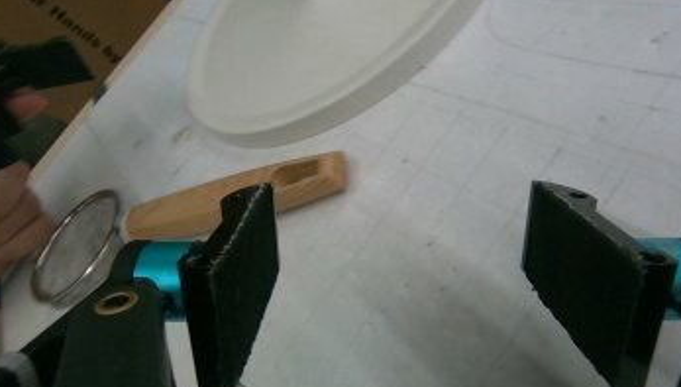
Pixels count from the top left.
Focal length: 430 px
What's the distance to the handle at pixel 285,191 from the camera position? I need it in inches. Roughly 6.6 in.
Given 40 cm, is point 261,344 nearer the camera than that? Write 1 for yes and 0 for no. 1
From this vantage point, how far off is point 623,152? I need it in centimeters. Roughly 11.5 cm.
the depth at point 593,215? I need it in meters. Roughly 0.071 m.
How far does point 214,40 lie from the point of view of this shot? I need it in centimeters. Roughly 28.4 cm.
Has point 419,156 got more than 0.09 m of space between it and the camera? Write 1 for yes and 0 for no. 1
